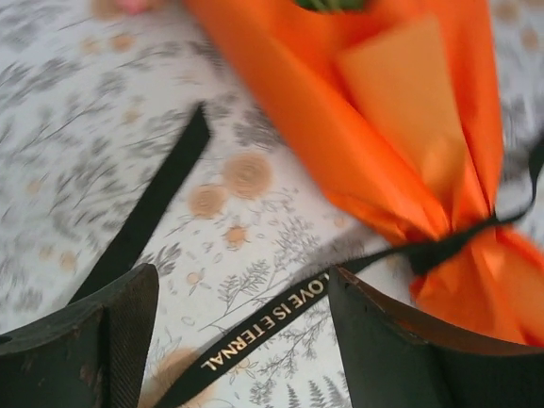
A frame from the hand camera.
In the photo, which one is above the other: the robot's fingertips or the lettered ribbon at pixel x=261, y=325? the robot's fingertips
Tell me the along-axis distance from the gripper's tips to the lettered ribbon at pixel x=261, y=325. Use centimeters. 4.9 cm
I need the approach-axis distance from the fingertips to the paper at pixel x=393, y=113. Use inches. 5.9 in
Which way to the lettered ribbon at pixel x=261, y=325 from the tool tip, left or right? right
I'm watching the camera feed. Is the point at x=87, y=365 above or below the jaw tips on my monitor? below
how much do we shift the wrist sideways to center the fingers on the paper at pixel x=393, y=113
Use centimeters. 10.7 cm to the right
